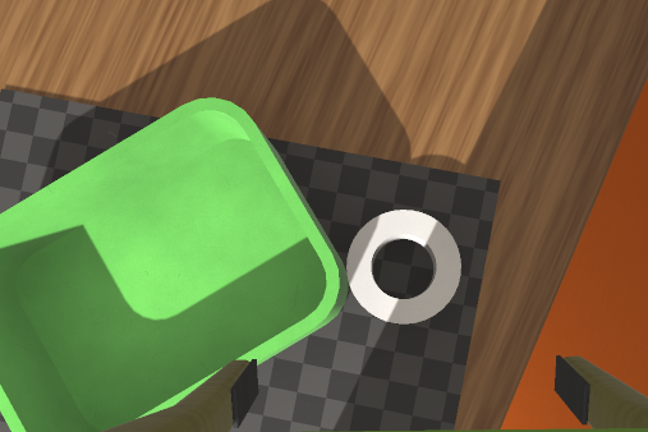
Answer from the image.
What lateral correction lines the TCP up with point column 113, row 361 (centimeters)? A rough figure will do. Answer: Laterally, point column 113, row 361 lies away from the gripper tips by 15 cm to the left.
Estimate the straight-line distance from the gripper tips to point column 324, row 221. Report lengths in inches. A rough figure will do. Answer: Straight-line range from the fingertips to point column 324, row 221: 6 in.
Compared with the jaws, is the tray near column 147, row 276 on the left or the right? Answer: Compared with the jaws, the tray near column 147, row 276 is off to the left.
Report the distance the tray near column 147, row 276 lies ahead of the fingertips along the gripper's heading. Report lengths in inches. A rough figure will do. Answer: The remaining forward travel before the fingers are even with the tray near column 147, row 276 is 5 in.
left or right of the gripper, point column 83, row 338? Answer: Relative to my fingers, point column 83, row 338 is on my left.
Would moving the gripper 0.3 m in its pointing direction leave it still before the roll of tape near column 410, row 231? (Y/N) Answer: N.
